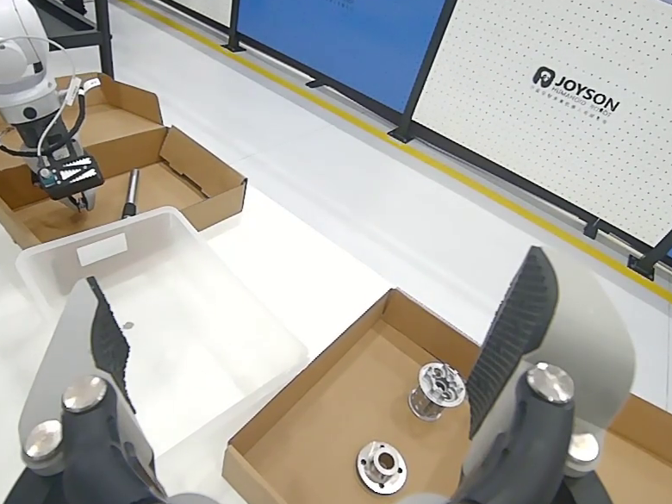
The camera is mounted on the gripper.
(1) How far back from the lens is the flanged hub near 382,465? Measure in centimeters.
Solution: 45.9 cm.
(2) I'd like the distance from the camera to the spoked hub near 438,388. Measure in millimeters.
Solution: 493 mm.
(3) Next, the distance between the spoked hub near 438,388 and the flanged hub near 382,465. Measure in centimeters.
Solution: 10.6 cm.
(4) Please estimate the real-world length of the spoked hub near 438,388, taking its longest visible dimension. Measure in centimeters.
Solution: 7.2 cm.
